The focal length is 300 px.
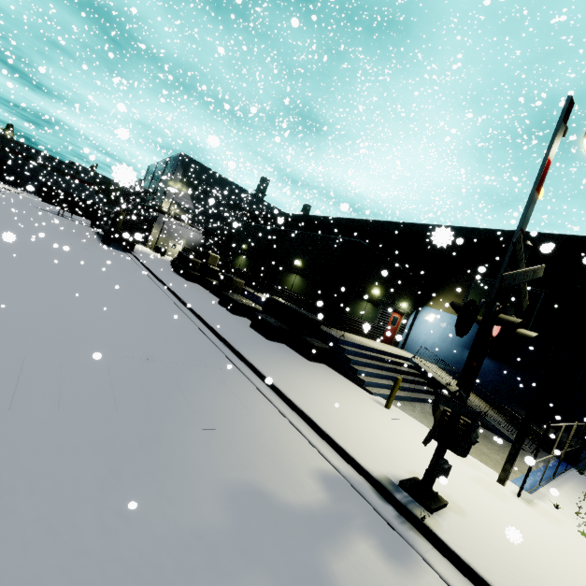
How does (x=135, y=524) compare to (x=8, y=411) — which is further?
(x=8, y=411)

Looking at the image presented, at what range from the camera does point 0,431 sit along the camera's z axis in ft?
12.7

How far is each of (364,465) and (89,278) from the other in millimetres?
13888

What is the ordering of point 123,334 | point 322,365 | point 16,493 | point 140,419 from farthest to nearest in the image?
point 322,365 > point 123,334 > point 140,419 > point 16,493

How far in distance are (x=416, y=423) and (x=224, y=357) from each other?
22.7 feet

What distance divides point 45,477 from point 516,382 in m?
20.1

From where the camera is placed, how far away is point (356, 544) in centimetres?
430

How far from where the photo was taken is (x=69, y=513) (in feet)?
10.5

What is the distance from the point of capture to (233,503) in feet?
13.6

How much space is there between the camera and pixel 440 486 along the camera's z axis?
6.44 metres

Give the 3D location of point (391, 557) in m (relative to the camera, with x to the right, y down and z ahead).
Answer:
(1.42, 3.82, 4.30)

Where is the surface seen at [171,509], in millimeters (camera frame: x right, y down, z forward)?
(-1501, 2686, 3696)

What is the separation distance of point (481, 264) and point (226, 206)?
4053 centimetres

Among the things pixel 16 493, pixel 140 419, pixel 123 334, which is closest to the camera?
pixel 16 493

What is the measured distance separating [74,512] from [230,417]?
3373 mm

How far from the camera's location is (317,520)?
4.45 metres

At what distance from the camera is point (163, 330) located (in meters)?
10.5

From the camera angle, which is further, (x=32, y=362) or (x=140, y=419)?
(x=32, y=362)

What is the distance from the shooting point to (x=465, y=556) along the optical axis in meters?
4.49

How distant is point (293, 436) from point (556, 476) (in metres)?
11.2

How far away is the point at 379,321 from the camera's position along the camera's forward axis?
1953cm

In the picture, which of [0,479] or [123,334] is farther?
[123,334]

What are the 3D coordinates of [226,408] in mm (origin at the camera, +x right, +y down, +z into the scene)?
(-1489, 2613, 6723)
